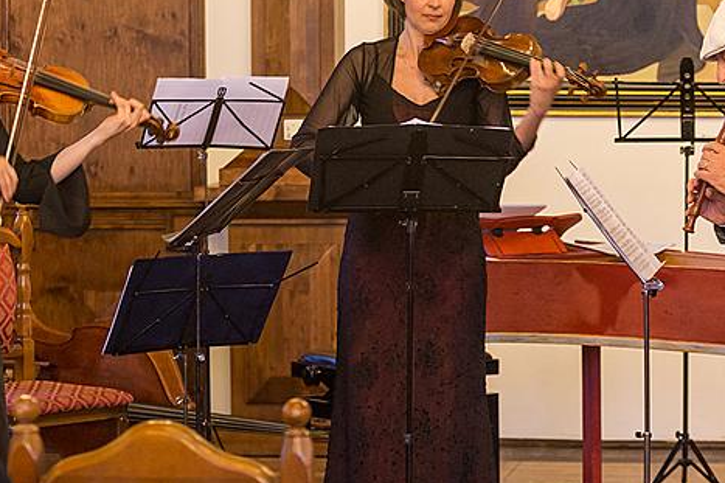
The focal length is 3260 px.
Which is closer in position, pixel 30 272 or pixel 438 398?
pixel 438 398

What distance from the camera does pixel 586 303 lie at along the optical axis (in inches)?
395

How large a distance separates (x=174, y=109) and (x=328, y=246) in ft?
10.1

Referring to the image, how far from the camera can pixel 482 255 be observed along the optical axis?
8.81 metres

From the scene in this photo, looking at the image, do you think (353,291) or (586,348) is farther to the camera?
(586,348)

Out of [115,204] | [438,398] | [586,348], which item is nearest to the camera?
[438,398]

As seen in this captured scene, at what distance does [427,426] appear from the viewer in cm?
876

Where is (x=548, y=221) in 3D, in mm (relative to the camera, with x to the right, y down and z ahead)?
(600, -65, 10502)

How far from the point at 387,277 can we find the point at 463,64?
2.00 feet

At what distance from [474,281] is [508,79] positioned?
0.56 meters

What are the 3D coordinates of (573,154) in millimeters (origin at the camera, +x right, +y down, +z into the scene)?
(917, -378, 14175)

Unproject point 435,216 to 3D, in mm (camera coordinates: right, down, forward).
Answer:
(195, -66, 8699)

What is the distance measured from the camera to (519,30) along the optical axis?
14180mm

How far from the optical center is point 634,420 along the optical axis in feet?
46.4

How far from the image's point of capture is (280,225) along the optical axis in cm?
1283

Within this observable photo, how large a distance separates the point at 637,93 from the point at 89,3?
8.23ft

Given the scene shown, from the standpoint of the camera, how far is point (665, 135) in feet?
46.3

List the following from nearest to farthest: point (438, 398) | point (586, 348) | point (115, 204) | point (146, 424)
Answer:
point (146, 424), point (438, 398), point (586, 348), point (115, 204)

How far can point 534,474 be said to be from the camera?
43.1 feet

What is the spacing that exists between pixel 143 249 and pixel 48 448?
2281mm

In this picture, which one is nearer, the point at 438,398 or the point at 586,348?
the point at 438,398

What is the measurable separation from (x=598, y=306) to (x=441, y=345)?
1.38 metres

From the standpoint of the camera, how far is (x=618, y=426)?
46.5ft
